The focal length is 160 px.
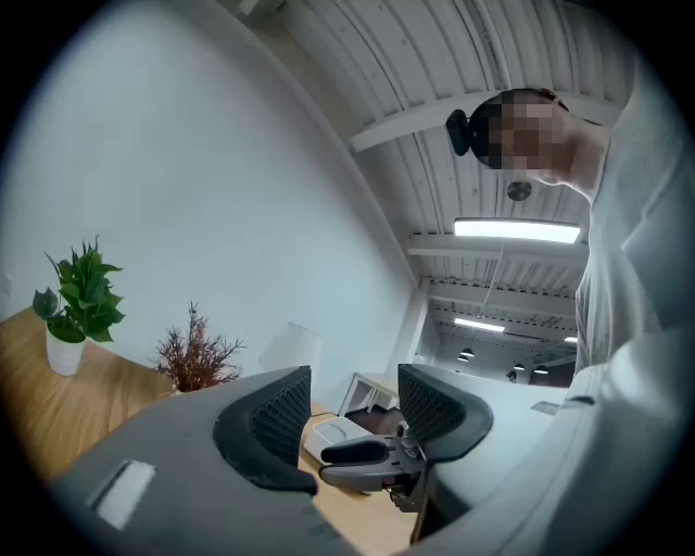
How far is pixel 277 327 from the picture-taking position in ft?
3.585

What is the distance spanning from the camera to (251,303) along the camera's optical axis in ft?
3.137

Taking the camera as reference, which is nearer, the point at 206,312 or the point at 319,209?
the point at 206,312

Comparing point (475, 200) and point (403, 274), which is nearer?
point (475, 200)

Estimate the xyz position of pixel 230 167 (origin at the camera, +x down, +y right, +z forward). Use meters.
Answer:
(-0.680, -0.726, 0.762)

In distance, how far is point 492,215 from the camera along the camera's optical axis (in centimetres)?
143.0

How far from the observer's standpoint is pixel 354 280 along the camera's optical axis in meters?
1.654

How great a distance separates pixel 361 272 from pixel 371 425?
2.157m

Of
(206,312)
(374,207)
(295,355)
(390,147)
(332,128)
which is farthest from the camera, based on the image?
(374,207)

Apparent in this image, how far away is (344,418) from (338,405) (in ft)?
4.887

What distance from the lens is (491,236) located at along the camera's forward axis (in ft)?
3.815

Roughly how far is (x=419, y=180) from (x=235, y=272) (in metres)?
1.919

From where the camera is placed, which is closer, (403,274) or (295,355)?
(295,355)

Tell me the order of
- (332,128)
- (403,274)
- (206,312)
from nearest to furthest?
1. (206,312)
2. (332,128)
3. (403,274)

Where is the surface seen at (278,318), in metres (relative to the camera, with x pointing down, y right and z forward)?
(0.290, -0.503, 1.098)

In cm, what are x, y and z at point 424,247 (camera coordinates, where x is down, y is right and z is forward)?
(-42.7, 102.7, 210.6)

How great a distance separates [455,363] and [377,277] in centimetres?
357.5

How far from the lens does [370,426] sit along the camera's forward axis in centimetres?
180.4

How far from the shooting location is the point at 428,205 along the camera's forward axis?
1782 mm

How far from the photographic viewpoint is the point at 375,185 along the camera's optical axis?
160.8cm

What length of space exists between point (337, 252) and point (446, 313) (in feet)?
11.451

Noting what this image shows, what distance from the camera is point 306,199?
46.41 inches

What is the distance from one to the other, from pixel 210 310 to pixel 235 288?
0.647ft
